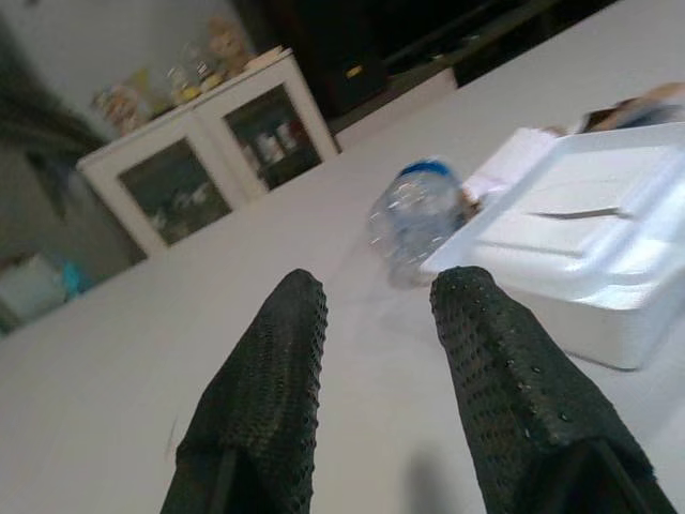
- whats closer to the camera the spot at x=553, y=369 or the spot at x=495, y=201
- It looks like the spot at x=553, y=369 is nearer.
- Guess how far the spot at x=406, y=261 is from the lens.
- 0.262 metres or so.
- The spot at x=261, y=176 and the spot at x=299, y=360: which is further from the camera?
- the spot at x=261, y=176
- what is distance of the spot at x=485, y=488 to the camera
- About 0.072 metres from the camera.
- Estimate depth: the spot at x=620, y=324.
- Around 0.164 metres.
